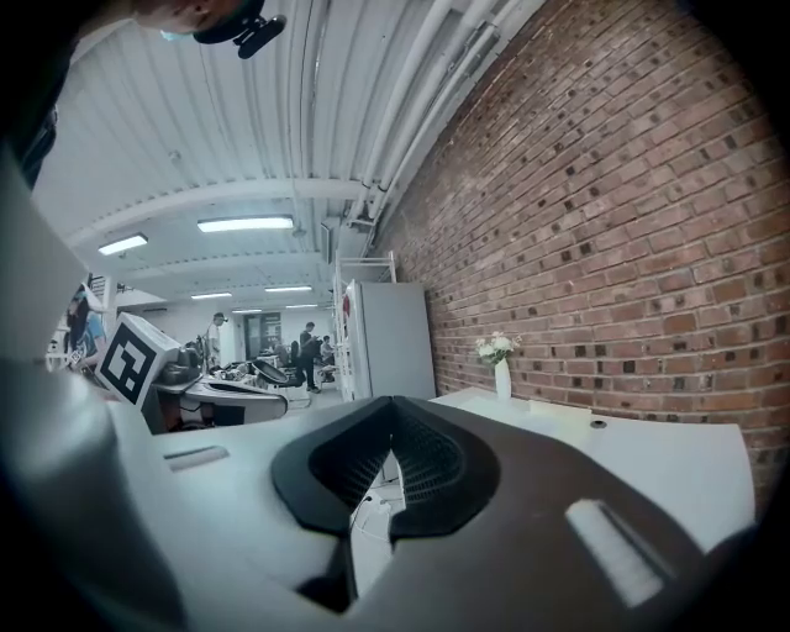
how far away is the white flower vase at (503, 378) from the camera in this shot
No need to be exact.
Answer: about 0.79 meters
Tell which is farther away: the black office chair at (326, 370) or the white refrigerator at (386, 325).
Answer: the black office chair
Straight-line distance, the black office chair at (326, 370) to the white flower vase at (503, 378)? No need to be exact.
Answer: about 3.85 meters
